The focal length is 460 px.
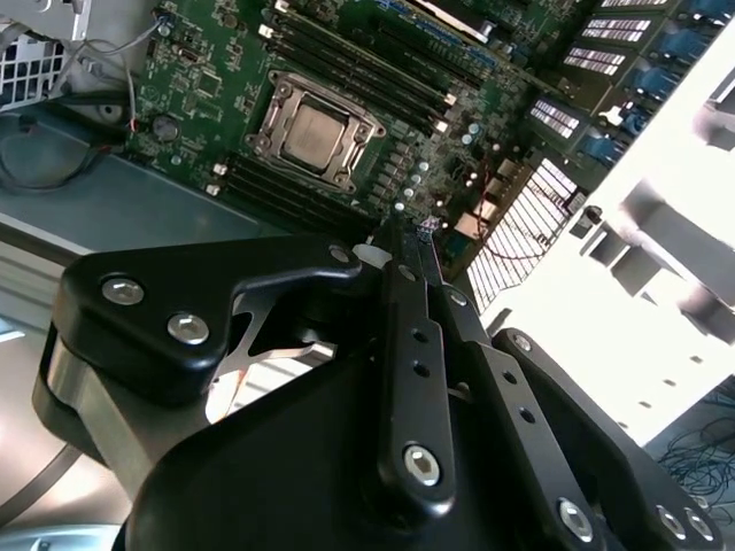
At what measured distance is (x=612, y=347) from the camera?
1.669 feet

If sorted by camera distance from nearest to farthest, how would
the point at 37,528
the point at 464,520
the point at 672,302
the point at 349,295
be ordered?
the point at 464,520
the point at 349,295
the point at 37,528
the point at 672,302

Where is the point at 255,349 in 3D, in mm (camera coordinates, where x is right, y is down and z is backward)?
(-25, 17, -103)

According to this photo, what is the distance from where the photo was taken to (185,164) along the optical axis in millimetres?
396

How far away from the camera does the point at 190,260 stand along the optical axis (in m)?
0.09

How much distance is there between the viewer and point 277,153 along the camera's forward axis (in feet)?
1.25

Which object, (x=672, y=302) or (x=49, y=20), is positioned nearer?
(x=49, y=20)

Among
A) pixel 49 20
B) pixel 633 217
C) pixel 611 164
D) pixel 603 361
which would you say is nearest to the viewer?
pixel 611 164

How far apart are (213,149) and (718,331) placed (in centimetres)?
51.5

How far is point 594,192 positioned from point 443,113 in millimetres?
152

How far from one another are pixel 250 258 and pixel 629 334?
516 millimetres

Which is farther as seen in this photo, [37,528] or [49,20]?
[37,528]

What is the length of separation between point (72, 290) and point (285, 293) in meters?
0.04

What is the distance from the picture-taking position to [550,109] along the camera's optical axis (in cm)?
32.1

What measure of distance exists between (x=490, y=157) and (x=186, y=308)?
0.35 m

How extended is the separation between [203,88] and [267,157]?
7.2 cm

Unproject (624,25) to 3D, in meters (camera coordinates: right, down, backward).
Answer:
(0.157, -0.151, -0.274)

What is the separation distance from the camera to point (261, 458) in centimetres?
6.2

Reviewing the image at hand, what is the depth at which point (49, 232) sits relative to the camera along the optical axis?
270 millimetres

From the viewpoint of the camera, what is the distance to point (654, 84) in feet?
0.79

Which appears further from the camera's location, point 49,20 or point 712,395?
point 712,395

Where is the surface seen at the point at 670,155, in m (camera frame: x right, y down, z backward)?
(0.265, -0.102, -0.391)

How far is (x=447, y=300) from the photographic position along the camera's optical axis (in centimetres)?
12.1
